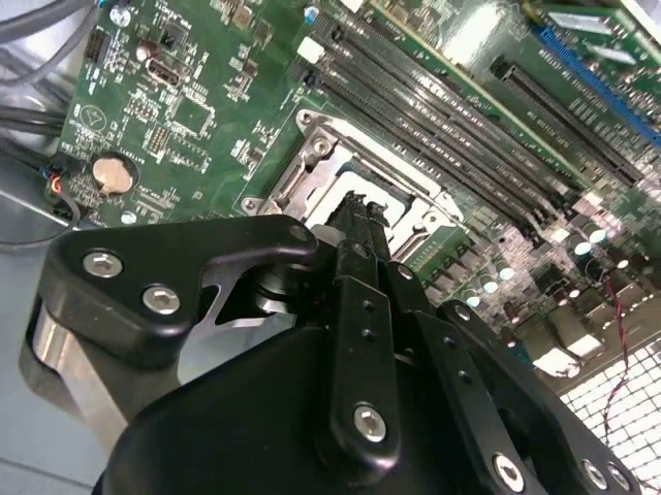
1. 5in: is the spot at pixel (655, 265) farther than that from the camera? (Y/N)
Y
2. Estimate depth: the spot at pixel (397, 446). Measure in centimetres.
6.2cm or so.
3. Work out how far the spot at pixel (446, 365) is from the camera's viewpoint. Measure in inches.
Maybe 3.3in.
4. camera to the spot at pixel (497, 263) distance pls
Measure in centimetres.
The depth is 23.4cm.
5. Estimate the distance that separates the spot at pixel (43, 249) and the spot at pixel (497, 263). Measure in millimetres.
Close to 242mm.
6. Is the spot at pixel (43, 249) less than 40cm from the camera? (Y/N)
Y
